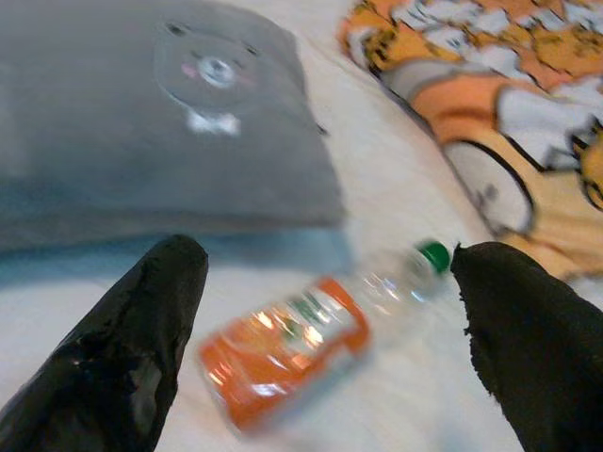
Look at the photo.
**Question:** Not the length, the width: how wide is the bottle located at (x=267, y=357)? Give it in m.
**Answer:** 0.05 meters

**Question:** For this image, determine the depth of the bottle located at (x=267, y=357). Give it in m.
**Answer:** 0.22 meters

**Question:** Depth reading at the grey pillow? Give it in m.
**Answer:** 0.23 meters

